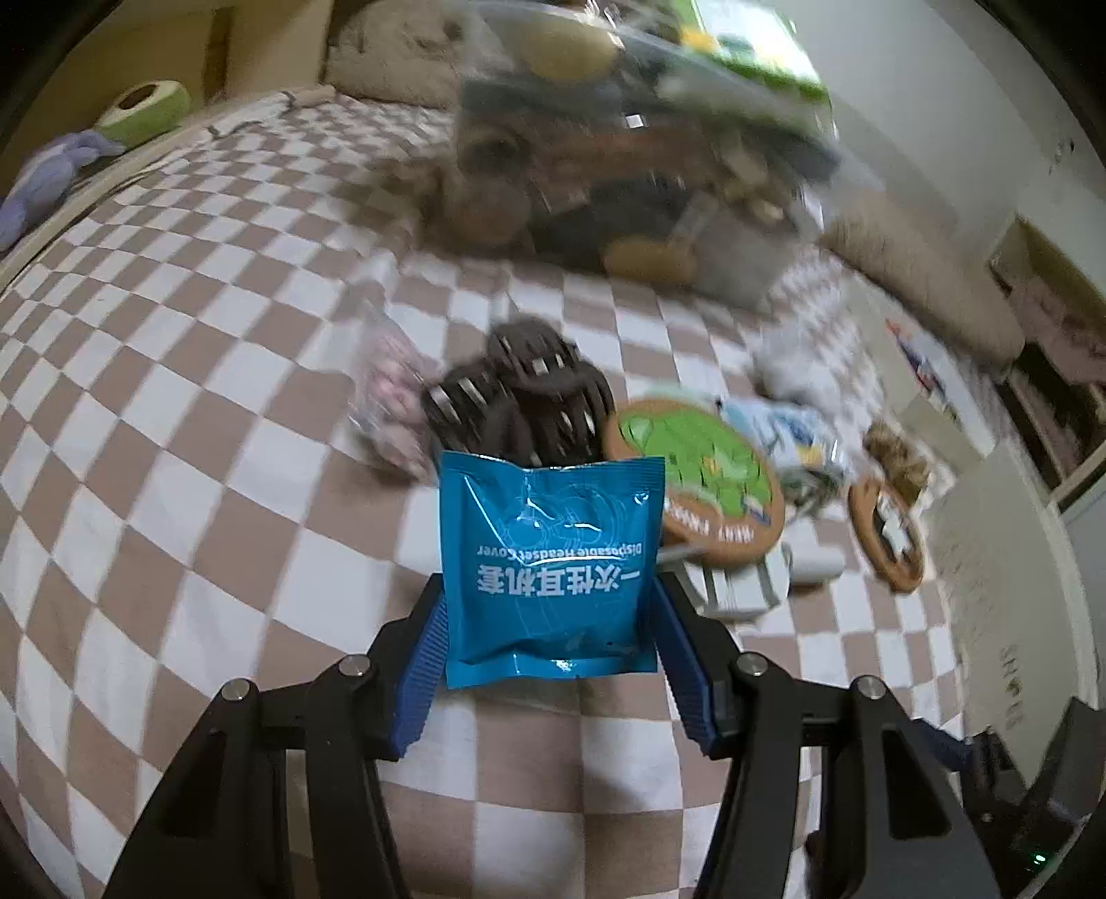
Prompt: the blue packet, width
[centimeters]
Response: 5.6 cm

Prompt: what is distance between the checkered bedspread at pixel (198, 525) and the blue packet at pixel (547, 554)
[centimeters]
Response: 13.3 cm

